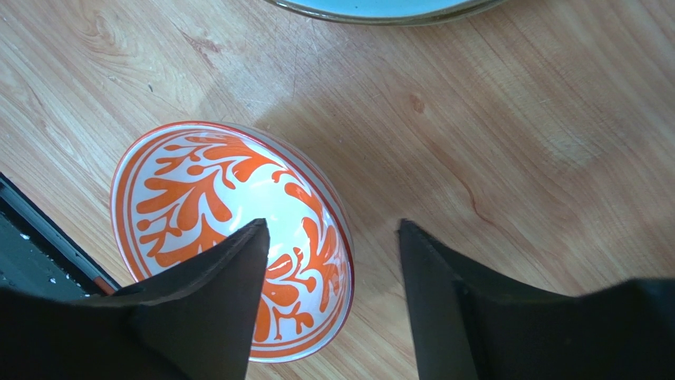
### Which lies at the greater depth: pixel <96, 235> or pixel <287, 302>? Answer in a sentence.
Pixel <96, 235> lies farther out.

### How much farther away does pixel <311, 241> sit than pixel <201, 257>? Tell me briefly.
Something like 7.7 centimetres.

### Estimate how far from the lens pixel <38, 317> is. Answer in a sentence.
Its depth is about 4.0 centimetres.

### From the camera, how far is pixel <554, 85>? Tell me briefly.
Estimated at 13.5 centimetres.

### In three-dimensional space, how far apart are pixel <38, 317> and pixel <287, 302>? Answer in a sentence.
It's about 14.4 centimetres.

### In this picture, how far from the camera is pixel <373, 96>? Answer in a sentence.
It's about 15.8 centimetres away.

